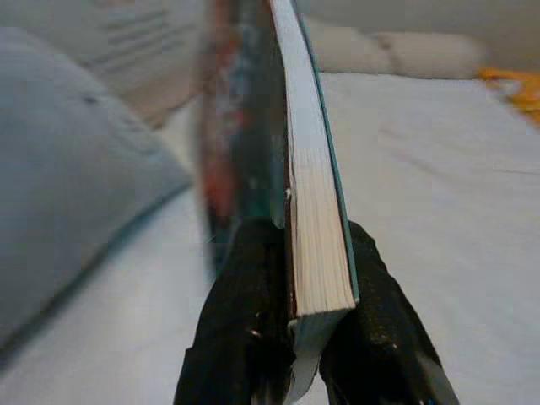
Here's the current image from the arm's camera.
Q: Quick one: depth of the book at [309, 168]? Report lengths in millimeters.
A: 72
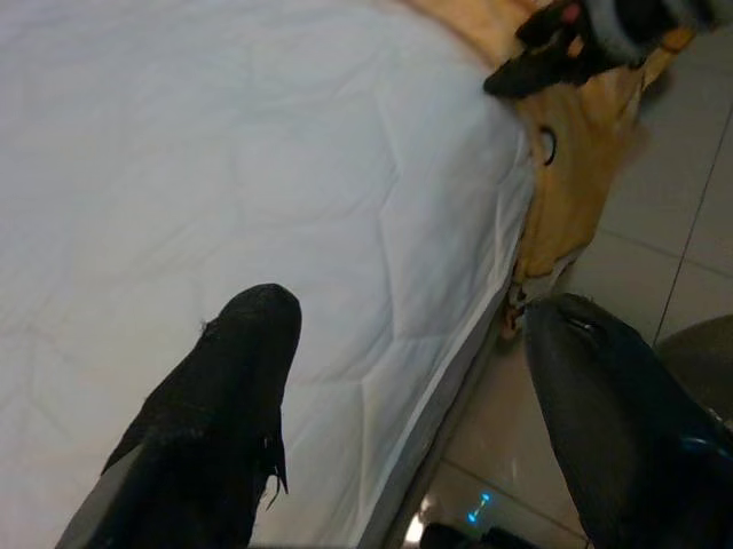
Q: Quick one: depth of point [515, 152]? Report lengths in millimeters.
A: 390
